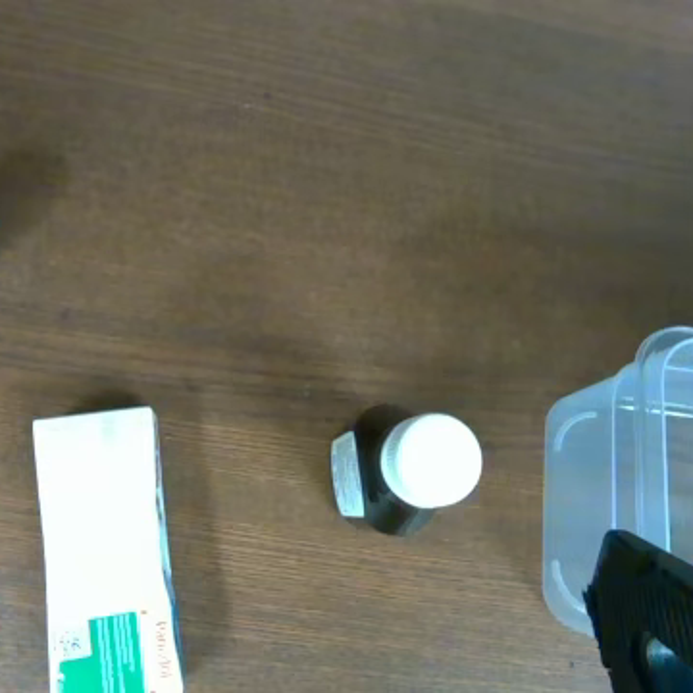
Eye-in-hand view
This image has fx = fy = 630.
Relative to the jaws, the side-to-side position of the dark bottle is 1.4 inches to the right.
